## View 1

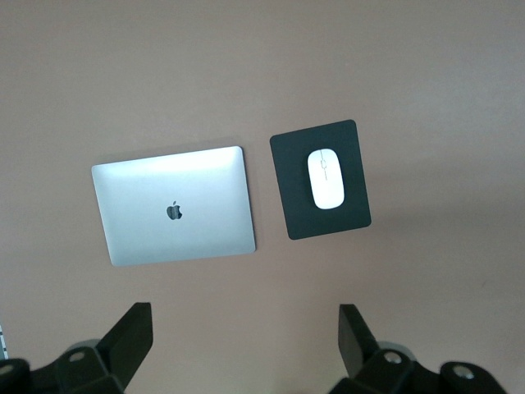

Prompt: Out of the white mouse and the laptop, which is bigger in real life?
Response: laptop

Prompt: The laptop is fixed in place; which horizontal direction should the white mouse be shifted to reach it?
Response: left

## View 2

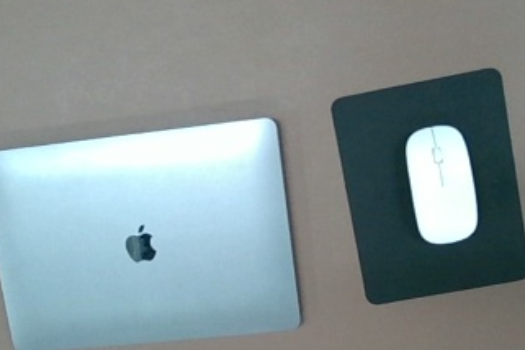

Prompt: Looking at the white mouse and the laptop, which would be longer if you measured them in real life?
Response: laptop

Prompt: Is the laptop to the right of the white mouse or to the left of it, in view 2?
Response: left

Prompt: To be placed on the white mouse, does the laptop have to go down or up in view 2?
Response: up

